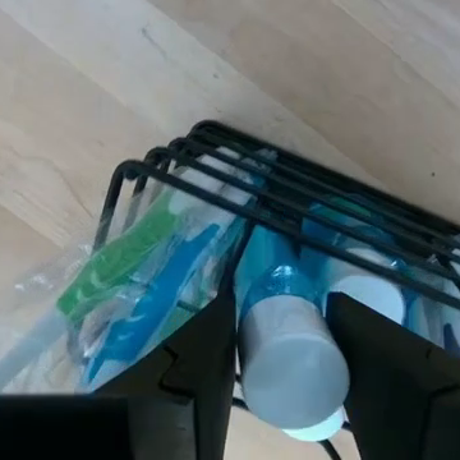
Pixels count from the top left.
Distance of the white cap @ (294, 364) from the gripper fingertips?
Answer:
Close to 3.0 centimeters.
